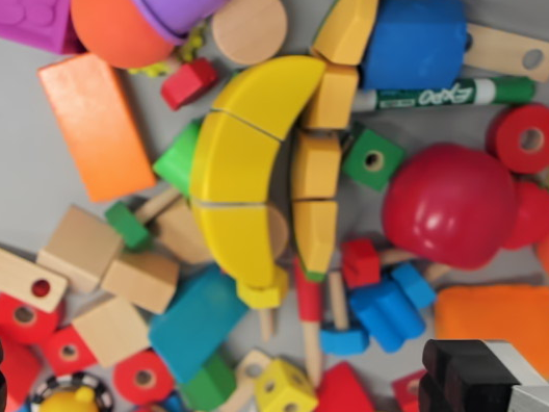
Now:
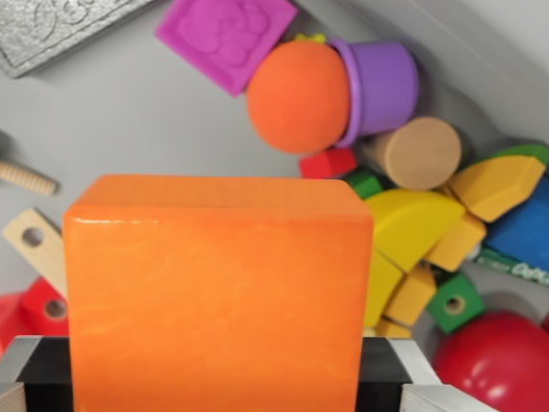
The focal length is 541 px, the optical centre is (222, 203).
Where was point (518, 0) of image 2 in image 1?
out of view
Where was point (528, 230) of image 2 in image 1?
[393, 55]
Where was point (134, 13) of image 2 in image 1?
out of view
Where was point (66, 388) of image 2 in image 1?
on the gripper
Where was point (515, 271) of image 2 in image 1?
[422, 101]
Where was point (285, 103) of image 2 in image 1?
[99, 35]
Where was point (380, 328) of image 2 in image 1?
[305, 210]
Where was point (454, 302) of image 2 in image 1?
[373, 158]
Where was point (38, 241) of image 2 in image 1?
out of view
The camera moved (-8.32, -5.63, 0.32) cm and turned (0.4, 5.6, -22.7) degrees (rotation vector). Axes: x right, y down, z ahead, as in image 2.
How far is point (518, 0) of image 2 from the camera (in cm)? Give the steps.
In image 1: out of view, so can't triangulate
Depth ≈ 20.7 cm
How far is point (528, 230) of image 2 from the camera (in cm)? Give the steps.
In image 1: (393, 55)
Lens distortion: too large to triangulate
Depth ≈ 29.6 cm
